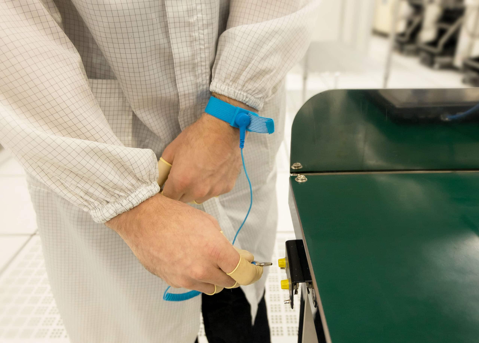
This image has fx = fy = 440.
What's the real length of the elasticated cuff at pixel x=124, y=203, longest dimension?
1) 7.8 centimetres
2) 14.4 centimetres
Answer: 1
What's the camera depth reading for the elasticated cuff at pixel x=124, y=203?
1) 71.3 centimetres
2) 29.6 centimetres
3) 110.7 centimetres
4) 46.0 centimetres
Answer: 4
